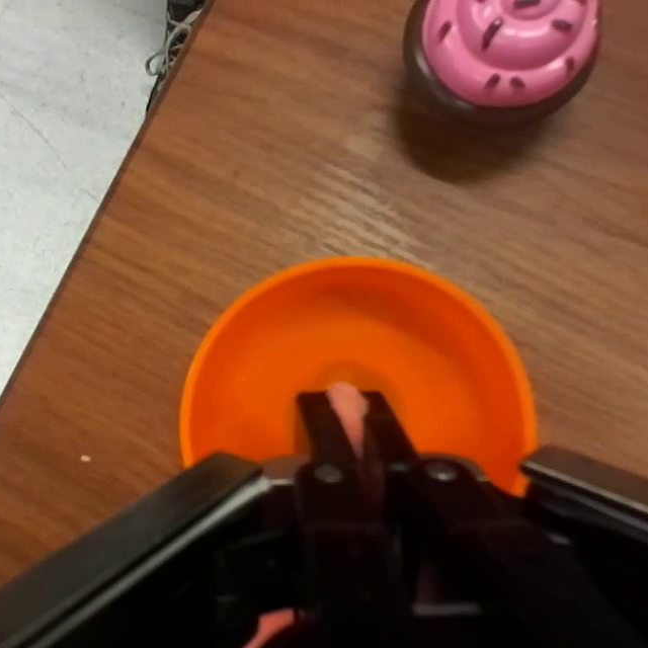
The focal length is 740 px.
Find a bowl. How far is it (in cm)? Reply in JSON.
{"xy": [269, 324], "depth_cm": 20.3}
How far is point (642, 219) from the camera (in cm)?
21.7
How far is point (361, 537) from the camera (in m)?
0.102
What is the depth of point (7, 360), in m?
1.045
